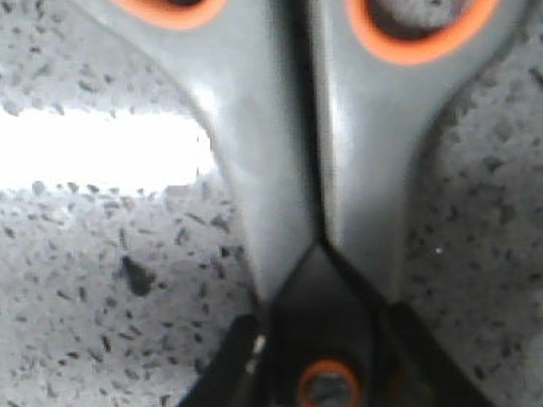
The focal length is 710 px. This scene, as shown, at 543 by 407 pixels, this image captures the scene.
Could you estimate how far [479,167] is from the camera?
0.117 metres

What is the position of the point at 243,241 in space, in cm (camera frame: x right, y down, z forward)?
(-0.5, 0.6, 11.6)

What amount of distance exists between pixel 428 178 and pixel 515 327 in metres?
0.031

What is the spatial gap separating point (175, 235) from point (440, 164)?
4.7cm

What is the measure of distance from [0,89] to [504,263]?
0.089m

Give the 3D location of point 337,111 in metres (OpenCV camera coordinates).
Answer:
(0.010, -0.014, 0.106)

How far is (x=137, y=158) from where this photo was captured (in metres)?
0.121

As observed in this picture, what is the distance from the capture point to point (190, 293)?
12.7 cm

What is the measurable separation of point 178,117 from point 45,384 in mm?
55

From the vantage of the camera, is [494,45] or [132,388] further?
[132,388]

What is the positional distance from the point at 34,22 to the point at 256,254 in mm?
51

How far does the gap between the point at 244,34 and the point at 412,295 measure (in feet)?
0.176

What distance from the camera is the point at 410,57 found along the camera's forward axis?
10.3 centimetres

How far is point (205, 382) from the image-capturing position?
94mm

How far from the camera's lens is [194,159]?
120 millimetres

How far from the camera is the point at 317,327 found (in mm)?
116

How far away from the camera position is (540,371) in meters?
0.126

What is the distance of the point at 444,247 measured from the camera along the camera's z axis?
4.76 inches

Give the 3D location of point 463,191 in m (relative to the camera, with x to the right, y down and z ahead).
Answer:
(0.032, -0.002, 0.118)

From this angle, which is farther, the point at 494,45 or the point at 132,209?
the point at 132,209

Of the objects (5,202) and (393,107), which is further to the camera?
(5,202)
